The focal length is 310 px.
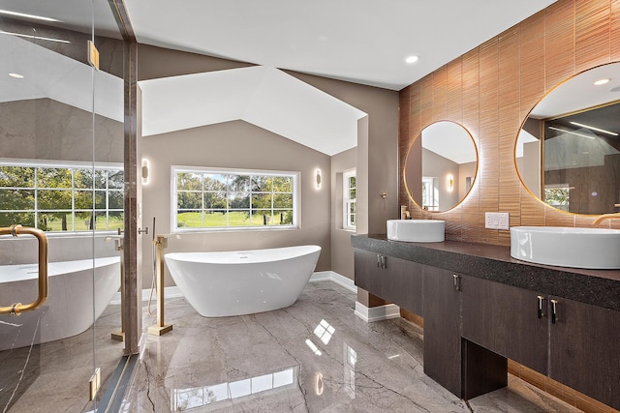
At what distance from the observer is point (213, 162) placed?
14.4 feet

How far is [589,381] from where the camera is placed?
131cm

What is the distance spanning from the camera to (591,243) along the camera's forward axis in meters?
1.40

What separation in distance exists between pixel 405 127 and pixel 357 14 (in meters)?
1.52

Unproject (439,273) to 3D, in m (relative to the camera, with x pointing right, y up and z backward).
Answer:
(0.87, -0.45, -2.09)

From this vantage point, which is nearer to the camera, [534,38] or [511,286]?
[511,286]

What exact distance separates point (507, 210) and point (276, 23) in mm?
2133

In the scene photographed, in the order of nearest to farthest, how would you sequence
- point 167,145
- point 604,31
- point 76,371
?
point 76,371 < point 604,31 < point 167,145

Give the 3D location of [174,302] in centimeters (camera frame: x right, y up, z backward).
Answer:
(-167, -119, -385)

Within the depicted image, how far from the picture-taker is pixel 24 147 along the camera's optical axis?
3.35 ft

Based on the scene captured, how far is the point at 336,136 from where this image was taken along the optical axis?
423cm

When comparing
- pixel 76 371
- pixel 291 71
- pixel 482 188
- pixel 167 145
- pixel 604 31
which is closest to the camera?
pixel 76 371

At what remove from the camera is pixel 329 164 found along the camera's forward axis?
507cm

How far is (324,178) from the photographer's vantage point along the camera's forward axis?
5039 millimetres

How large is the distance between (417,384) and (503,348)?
702 millimetres

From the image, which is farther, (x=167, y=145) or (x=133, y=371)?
(x=167, y=145)

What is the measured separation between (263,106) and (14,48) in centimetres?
307

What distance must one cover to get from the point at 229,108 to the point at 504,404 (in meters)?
3.88

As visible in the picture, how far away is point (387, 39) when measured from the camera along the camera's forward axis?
7.70ft

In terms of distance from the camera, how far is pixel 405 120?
3.35 meters

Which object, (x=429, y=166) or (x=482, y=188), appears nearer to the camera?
(x=482, y=188)

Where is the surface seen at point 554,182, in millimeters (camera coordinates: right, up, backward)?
(1561, 155, -1984)

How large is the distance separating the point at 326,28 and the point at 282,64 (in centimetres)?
72
